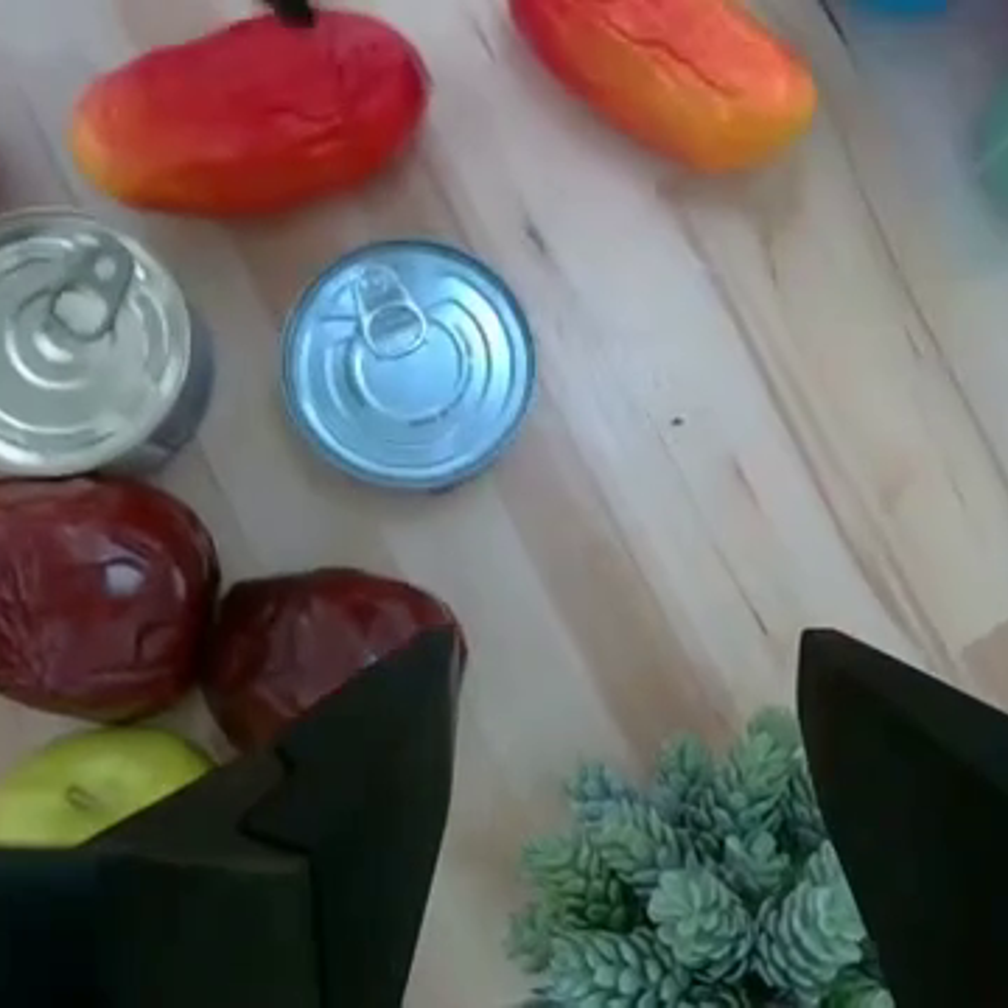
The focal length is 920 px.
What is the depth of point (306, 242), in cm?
33.9
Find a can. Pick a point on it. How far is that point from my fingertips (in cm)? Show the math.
Where the fingertips would meet: pixel (635, 665), depth ~ 10.9 cm
Can: pixel (60, 351), depth ~ 28.9 cm
Ahead = object depth - fingertip depth = 28.9 - 10.9 = 18.0 cm
Right of the fingertips ~ -16.5 cm
Down from the fingertips ~ -6.9 cm
Distance = sqrt(ahead**2 + right**2 + down**2) = sqrt(18.0**2 + (-16.5)**2 + (-6.9)**2) = 25.4 cm
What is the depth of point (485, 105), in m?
0.351
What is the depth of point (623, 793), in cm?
27.3
